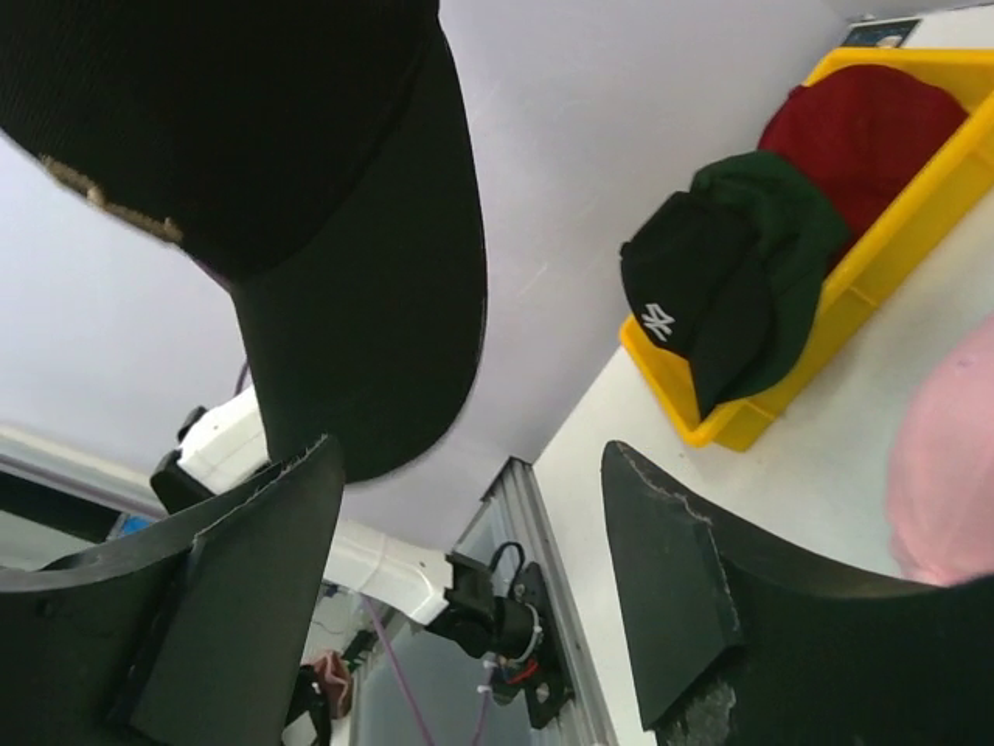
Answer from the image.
The pink hat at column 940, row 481 is the goal: which vertical direction on screen gets the black cap at column 284, row 139 there? -> Down
Answer right or left: which side of the black cap at column 284, row 139 is the gripper on in the image? -> Right
is the pink hat on the left of the claw? -> No
Quick check: if the gripper pushes 110 mm straight ahead, do the fingertips stop short of the black cap at column 284, row 139? -> No
